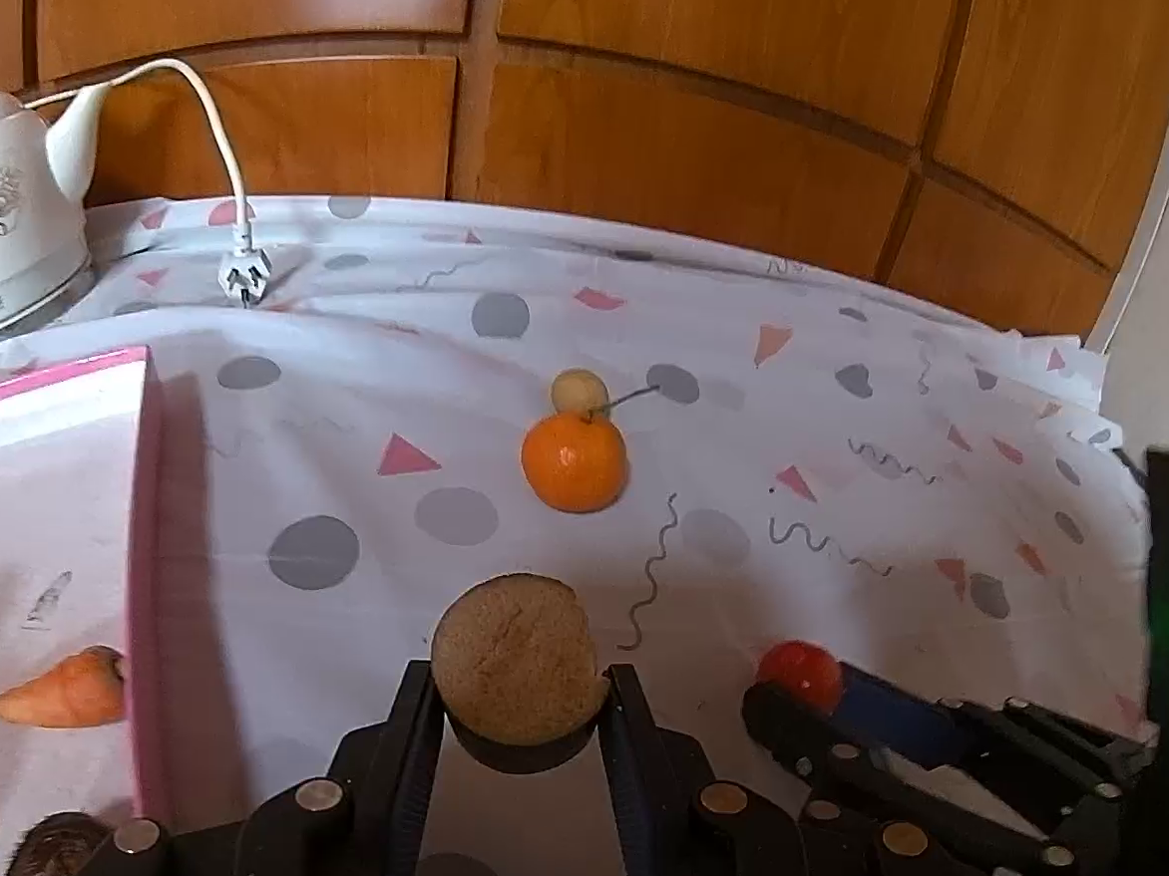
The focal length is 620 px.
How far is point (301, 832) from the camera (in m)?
0.068
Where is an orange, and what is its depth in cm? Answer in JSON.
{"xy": [575, 458], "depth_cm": 21.7}
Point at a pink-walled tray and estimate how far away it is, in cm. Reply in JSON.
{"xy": [32, 494], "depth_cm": 19.4}
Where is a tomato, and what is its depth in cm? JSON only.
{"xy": [797, 666], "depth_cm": 16.8}
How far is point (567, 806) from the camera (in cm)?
14.8
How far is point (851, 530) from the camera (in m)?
0.253
